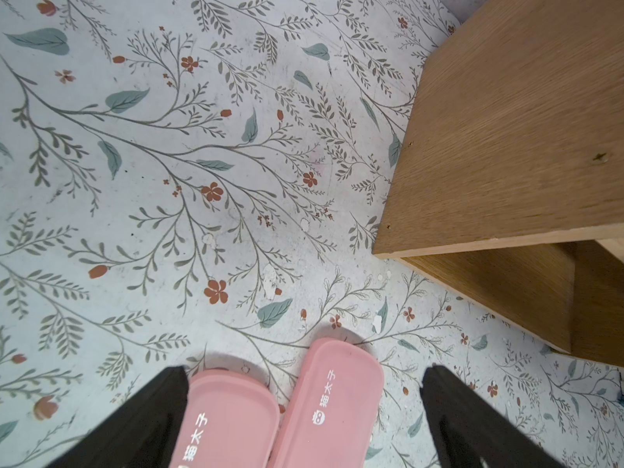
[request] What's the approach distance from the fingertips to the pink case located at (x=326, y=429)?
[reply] The pink case located at (x=326, y=429) is 5.3 cm ahead.
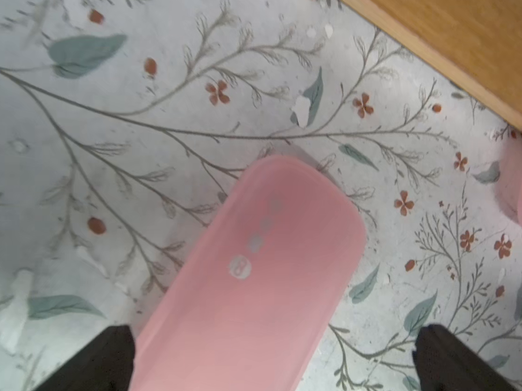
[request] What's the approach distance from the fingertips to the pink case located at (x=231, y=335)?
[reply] The pink case located at (x=231, y=335) is 3.6 cm ahead.
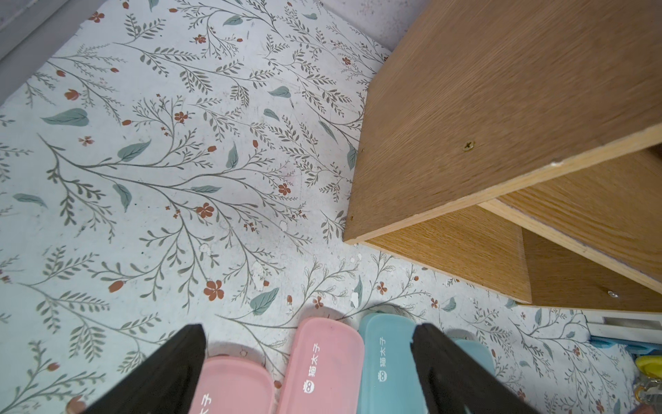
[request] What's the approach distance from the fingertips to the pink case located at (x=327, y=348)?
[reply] The pink case located at (x=327, y=348) is 7.9 cm ahead.
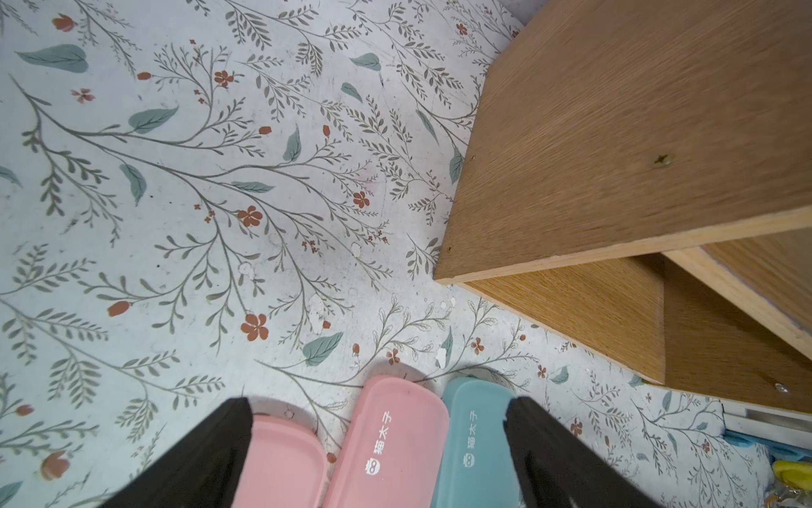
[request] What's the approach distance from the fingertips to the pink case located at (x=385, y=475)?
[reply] The pink case located at (x=385, y=475) is 4.7 cm ahead.
